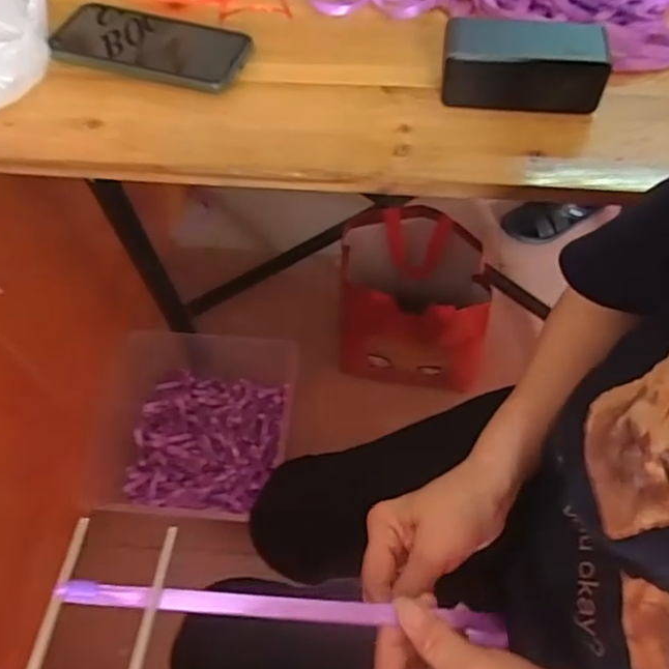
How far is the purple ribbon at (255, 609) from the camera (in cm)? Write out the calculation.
Edges: (59, 585), (503, 629)
True size ≈ 24.6 cm
Apparent size = √((503 − 59)² + (629 − 585)²) = 446 px
Focal length ≈ 640 px
Distance = focal length × true size / apparent size = 640 × 24.6 / 446 = 35.3 cm
